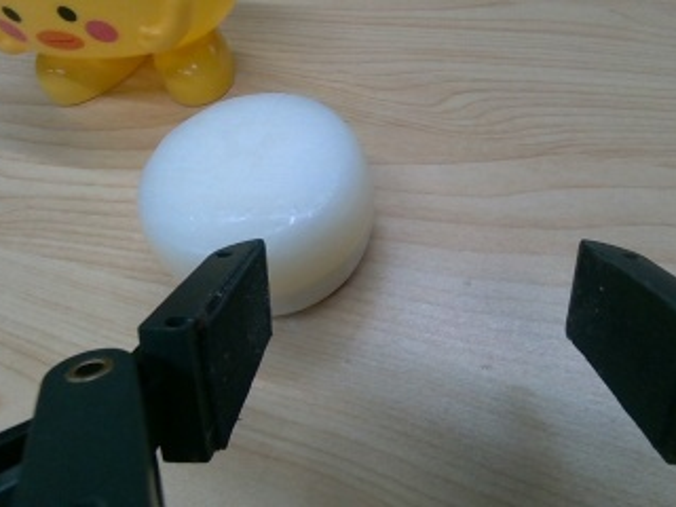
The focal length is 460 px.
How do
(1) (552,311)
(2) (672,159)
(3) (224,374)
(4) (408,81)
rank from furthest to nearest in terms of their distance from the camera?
1. (4) (408,81)
2. (2) (672,159)
3. (1) (552,311)
4. (3) (224,374)

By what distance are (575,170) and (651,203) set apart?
0.03 meters

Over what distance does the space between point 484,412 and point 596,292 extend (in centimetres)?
5.1

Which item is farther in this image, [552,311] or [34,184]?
[34,184]

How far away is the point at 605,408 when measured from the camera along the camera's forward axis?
113 millimetres

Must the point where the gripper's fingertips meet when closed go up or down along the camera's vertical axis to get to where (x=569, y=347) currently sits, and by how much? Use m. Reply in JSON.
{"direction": "down", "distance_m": 0.020}

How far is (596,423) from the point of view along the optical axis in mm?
111

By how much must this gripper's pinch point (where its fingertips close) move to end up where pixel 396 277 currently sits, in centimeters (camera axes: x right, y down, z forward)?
(-0.1, 0.1, 3.2)

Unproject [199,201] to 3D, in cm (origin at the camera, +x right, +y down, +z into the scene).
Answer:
(-3.6, -1.4, 12.3)

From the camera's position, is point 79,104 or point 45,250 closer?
point 45,250

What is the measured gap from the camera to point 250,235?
0.12 m

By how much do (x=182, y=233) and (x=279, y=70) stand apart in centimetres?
11.8

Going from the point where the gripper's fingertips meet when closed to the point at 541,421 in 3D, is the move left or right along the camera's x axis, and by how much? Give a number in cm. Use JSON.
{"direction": "right", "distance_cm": 3.3}

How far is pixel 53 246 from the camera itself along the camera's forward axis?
17.3 centimetres

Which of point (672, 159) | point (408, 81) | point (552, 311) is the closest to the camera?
point (552, 311)

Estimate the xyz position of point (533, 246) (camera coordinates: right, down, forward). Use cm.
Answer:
(6.3, -0.2, 14.1)

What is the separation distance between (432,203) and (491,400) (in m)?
0.07

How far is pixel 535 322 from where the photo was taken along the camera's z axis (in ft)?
0.42

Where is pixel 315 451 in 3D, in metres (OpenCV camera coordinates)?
(-0.005, 0.051, 0.120)

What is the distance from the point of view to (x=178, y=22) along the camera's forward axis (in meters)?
0.17

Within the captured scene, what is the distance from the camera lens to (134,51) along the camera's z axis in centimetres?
18.0

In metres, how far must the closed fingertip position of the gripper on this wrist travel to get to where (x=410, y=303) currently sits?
0.03

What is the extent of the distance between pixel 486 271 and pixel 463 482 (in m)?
0.06

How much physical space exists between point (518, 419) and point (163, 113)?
18.3 centimetres

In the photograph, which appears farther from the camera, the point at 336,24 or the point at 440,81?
the point at 336,24

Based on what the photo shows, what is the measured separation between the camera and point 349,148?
0.13 metres

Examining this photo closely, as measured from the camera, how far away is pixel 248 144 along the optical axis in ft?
0.43
